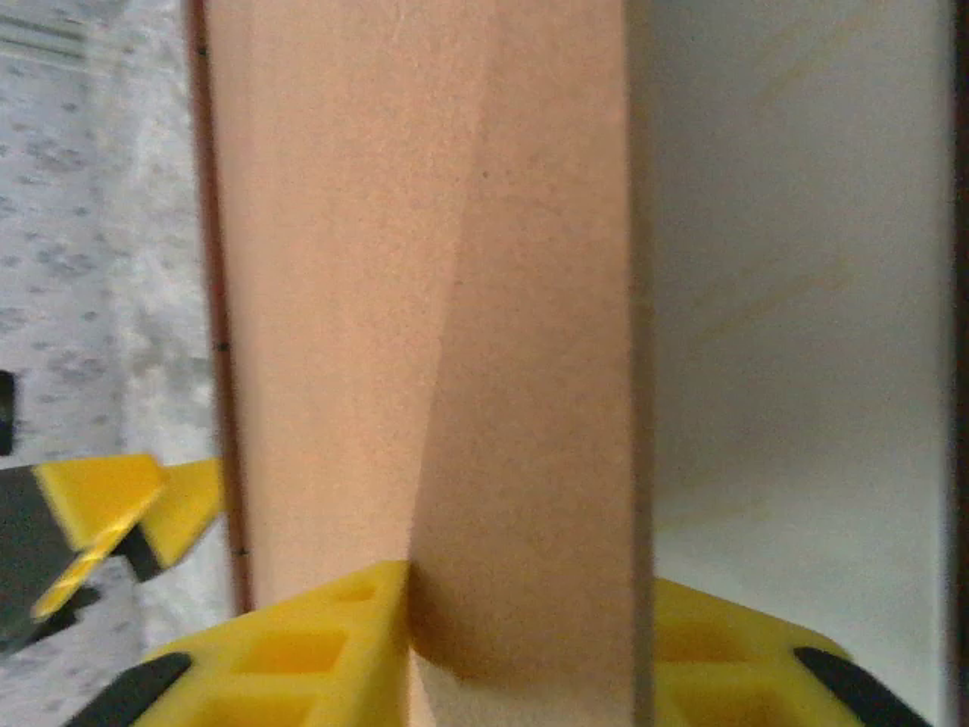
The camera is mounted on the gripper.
Prompt: the pale sheet at (803, 303) relative to the jaws, all three axes please
Response: 0.056 meters right, 0.037 meters up, 0.030 meters forward.

Prompt: What's the horizontal offset of the board at (348, 273) from the tool tip in this view?
Response: 0.028 meters left.

Prompt: Does the TCP fall short of the board at (348, 273) after 0.077 meters along its heading? Answer yes or no.
Response: No.

